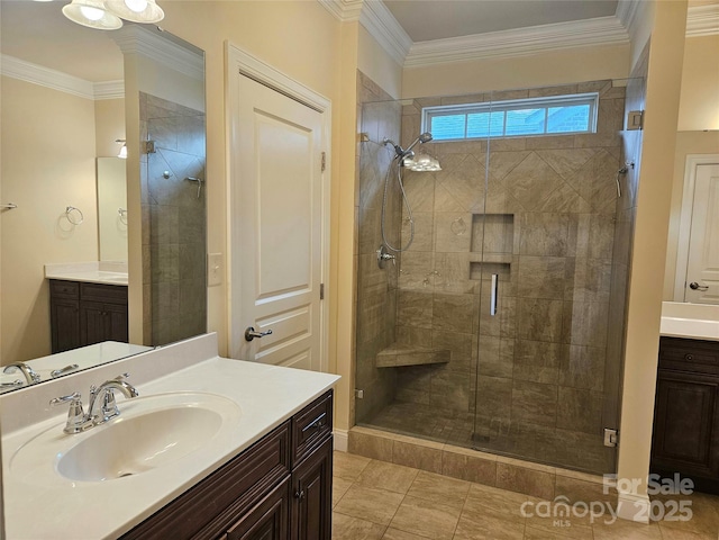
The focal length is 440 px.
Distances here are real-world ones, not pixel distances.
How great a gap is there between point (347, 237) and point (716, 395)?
2.23 metres

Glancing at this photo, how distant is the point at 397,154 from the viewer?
3.27 meters

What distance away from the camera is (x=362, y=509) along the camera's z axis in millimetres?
2299

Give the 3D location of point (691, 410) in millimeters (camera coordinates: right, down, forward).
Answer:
(1817, 765, 2396)

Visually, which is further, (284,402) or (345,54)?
(345,54)

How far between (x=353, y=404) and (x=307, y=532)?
1391 millimetres

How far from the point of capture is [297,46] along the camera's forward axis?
2.31 meters

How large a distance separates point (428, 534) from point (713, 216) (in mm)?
2523

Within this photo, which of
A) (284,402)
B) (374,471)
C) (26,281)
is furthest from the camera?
(374,471)

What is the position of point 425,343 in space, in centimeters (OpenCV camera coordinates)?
(51, 57, 342)

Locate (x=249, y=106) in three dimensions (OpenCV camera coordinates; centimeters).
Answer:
(-50, -74, 199)

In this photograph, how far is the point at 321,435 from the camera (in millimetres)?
1608

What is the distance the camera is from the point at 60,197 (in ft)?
4.06

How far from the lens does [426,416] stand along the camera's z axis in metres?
3.16

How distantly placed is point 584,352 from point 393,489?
1625mm

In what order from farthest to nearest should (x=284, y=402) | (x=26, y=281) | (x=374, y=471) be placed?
1. (x=374, y=471)
2. (x=284, y=402)
3. (x=26, y=281)

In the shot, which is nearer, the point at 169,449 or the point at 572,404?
the point at 169,449

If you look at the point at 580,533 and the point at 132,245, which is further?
the point at 580,533

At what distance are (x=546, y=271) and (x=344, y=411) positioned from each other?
1.74 meters

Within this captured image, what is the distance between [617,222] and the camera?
2816 mm

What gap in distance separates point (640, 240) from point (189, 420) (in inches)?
85.9

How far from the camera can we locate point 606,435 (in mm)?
2463

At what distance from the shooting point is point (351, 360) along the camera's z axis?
113 inches
